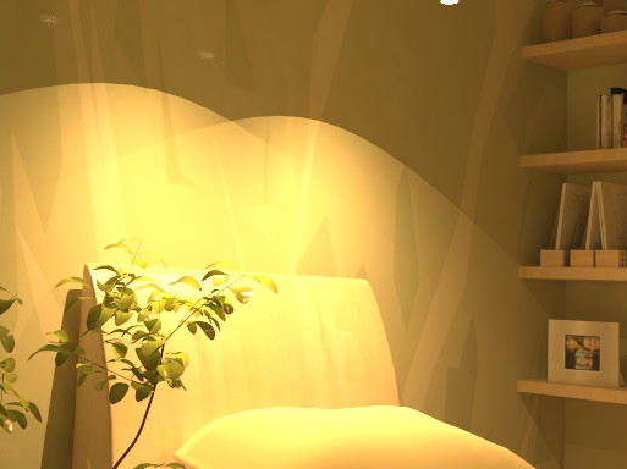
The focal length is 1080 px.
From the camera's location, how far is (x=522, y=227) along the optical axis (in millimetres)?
4013

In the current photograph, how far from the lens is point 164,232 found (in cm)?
286

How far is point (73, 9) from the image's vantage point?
2.66 m

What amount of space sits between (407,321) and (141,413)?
1.22 meters

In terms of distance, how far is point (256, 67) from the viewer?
3100 mm

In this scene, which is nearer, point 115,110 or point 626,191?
point 115,110

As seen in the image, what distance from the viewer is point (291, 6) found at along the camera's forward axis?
126 inches

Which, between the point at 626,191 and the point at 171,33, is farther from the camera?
the point at 626,191

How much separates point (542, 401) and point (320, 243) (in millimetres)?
1265

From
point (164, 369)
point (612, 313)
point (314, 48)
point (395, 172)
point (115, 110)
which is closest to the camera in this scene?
point (164, 369)

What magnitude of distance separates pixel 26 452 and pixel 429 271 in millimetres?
1568

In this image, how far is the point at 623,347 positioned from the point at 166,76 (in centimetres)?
206

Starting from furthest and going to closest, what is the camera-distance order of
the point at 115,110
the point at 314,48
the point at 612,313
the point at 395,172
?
the point at 612,313 → the point at 395,172 → the point at 314,48 → the point at 115,110

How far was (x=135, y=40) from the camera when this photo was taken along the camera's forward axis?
110 inches

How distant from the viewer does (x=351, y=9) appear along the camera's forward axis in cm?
339

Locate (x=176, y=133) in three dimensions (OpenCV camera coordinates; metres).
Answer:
(-0.37, -0.27, 2.89)

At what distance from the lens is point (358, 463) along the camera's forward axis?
237 centimetres

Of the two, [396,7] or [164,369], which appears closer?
[164,369]

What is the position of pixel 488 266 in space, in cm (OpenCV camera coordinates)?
(60, 11, 386)

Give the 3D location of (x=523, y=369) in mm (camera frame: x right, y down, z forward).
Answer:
(742, 478, 4002)

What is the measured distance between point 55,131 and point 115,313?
0.62 m

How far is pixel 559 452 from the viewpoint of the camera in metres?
4.15

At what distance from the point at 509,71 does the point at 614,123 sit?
0.41 metres
